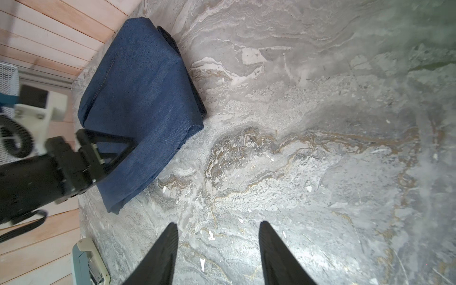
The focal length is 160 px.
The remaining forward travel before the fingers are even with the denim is 0.22 m.
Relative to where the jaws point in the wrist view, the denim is 0.02 m up.
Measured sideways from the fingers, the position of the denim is 0.14 m to the left.
